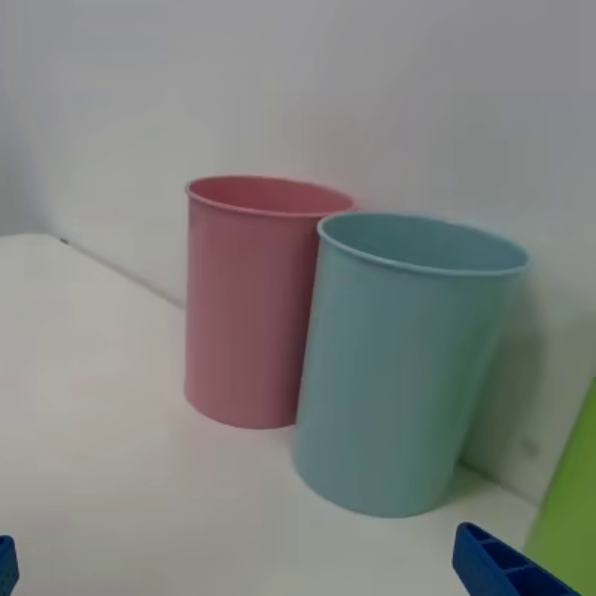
(1) closer one? the lime green bin at pixel (574,496) / the light blue bin at pixel (403,364)
Solution: The lime green bin.
(2) Width of the light blue bin at pixel (403,364) please.
Solution: 14.3 cm.
(3) Distance of the pink bin at pixel (255,300) from the lens?
Solution: 52.9 cm.
(4) The light blue bin at pixel (403,364) length?
Solution: 26.5 cm.
(5) The pink bin at pixel (255,300) is how far from the lime green bin at pixel (574,496)?
Solution: 29.3 cm.
